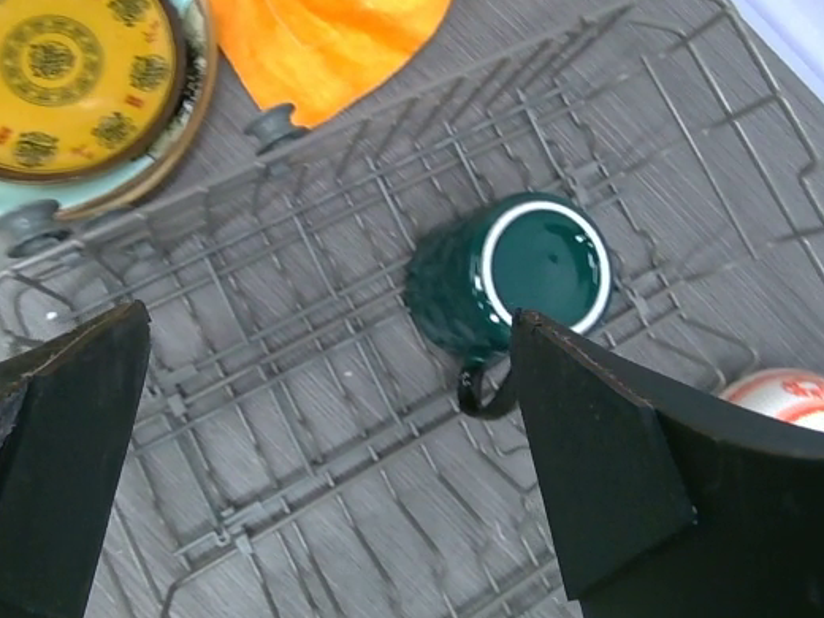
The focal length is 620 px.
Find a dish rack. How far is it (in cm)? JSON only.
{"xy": [309, 482], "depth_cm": 35.6}
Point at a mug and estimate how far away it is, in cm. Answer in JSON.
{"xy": [531, 252], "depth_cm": 30.3}
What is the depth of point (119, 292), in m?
0.35
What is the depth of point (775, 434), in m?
0.07
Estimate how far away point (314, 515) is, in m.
0.35
